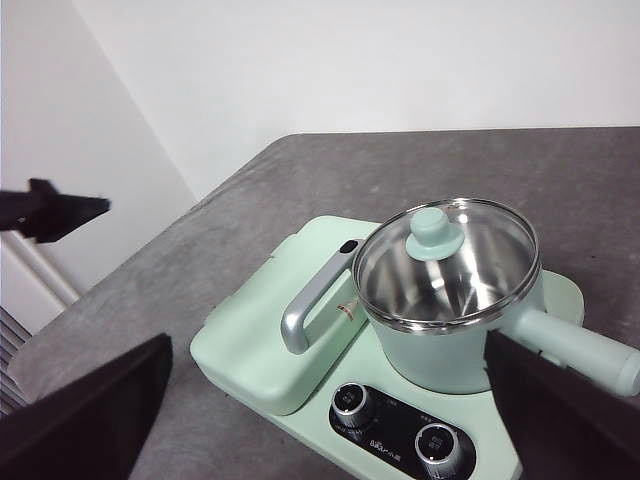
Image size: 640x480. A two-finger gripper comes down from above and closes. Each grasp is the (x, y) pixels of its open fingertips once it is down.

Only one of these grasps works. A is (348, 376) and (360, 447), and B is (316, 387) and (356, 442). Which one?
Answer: A

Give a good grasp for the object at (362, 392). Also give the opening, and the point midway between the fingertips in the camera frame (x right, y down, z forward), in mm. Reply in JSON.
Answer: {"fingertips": [[331, 385], [382, 434]], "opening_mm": 74, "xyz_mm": [24, 151, 402]}

